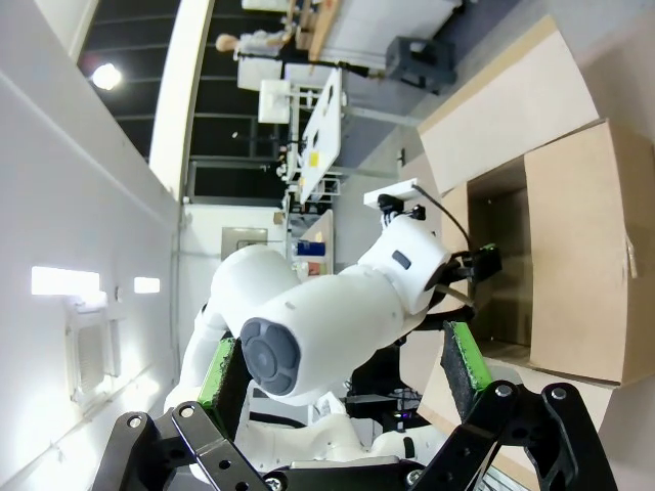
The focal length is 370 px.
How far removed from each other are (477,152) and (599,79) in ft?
0.723

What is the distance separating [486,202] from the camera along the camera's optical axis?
1.970 ft

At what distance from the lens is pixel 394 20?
117.0 centimetres

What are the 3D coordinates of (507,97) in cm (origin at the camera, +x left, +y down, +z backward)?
(-23.1, -19.8, -39.7)

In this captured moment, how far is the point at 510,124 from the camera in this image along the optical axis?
0.409 metres

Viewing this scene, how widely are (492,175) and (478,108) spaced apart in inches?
3.79

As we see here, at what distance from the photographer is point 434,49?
1278 millimetres

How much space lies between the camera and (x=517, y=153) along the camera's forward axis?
1.355 feet

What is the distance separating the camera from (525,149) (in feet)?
1.309

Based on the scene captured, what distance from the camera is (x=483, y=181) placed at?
20.18 inches

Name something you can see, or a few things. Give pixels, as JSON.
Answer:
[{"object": "box", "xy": [568, 257]}]

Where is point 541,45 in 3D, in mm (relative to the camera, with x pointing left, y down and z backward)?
(-244, -233, -313)

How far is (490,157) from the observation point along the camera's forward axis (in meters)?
0.463
